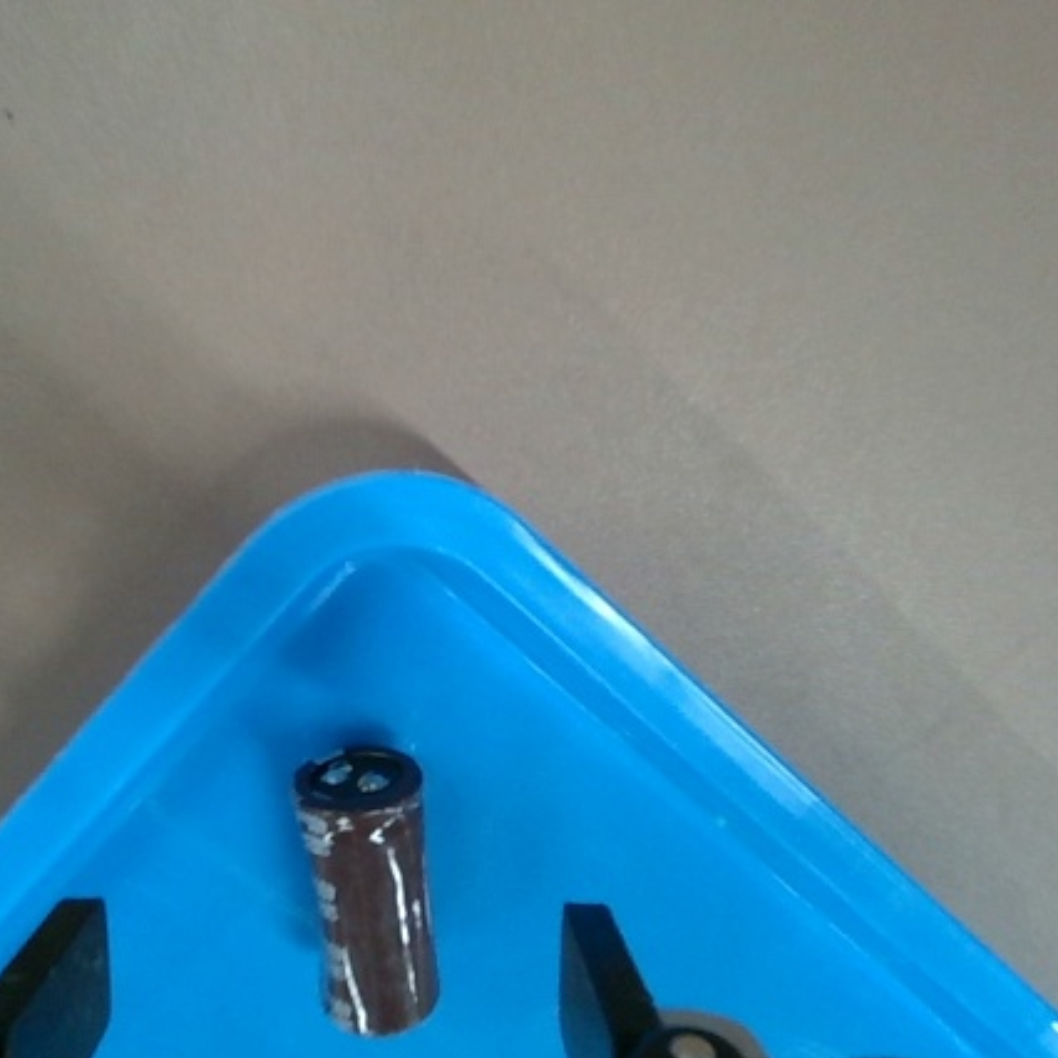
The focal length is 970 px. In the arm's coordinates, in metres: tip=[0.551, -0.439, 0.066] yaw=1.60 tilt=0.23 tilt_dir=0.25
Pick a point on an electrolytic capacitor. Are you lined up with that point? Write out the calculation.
Electrolytic capacitor: pixel (366, 890)
Going straight down, the gripper lands at: (333, 843)
Offset right in the image ≈ 0.007 m
Offset up in the image ≈ -0.011 m
Image right, in the arm's axes = (cos(yaw), sin(yaw)) = (cos(1.60), sin(1.60)) = (-0.029, 1.000)
Image up, in the arm's axes = (-sin(yaw), cos(yaw)) = (-1.000, -0.029)
Move = offset right * image right + offset up * image up = 0.007 * (-0.029, 1.000) + (-0.011) * (-1.000, -0.029) = (0.011, 0.007) m
Goal = tip + move = (0.551, -0.439) + (0.011, 0.007) = (0.562, -0.432) m
Length of the move = sqrt(0.011^2 + 0.007^2) = 0.013 m
Lined up (within 0.02 m)? 0.013 < 0.02, so yes
